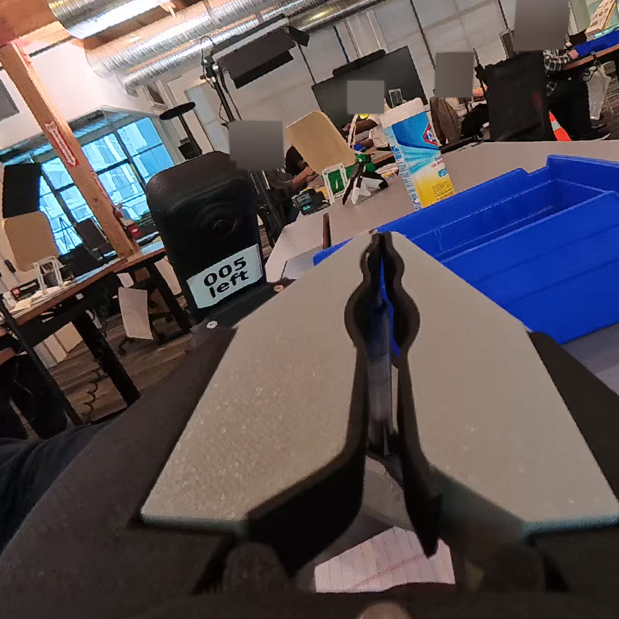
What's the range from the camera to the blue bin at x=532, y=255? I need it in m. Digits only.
0.333
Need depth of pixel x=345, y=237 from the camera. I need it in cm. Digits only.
117.2
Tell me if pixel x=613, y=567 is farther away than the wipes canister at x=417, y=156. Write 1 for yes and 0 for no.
0
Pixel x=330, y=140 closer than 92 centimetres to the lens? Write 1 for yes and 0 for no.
0
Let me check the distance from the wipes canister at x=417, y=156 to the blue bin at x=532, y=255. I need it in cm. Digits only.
62.3
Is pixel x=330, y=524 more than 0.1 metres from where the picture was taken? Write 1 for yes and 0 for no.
0
